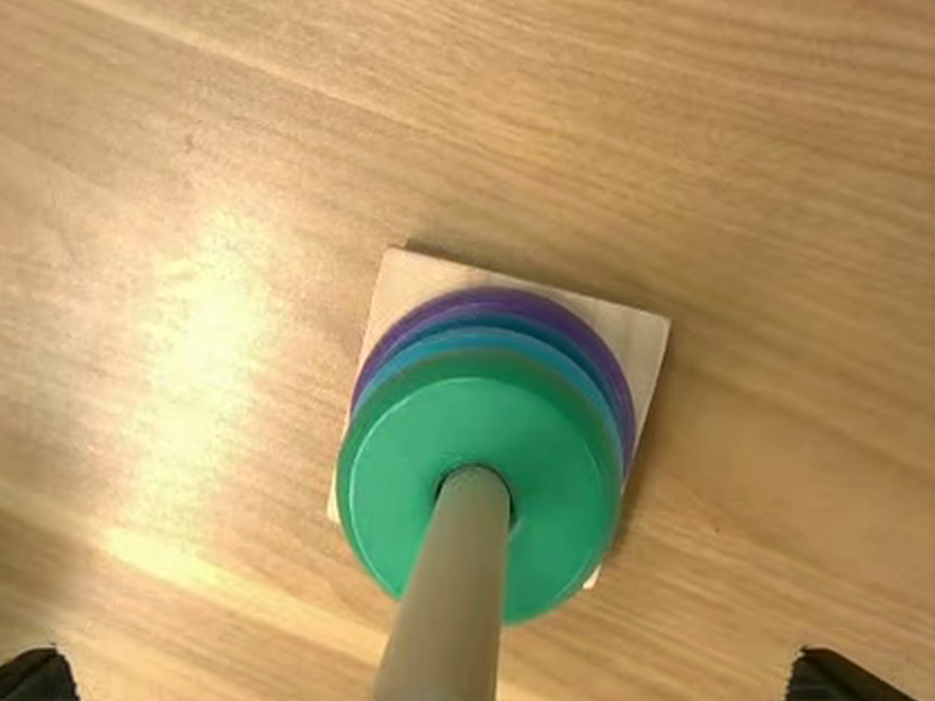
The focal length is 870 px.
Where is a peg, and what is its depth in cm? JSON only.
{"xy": [446, 670], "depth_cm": 9.4}
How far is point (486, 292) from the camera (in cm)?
23.2
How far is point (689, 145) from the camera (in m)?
0.249
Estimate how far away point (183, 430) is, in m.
0.283
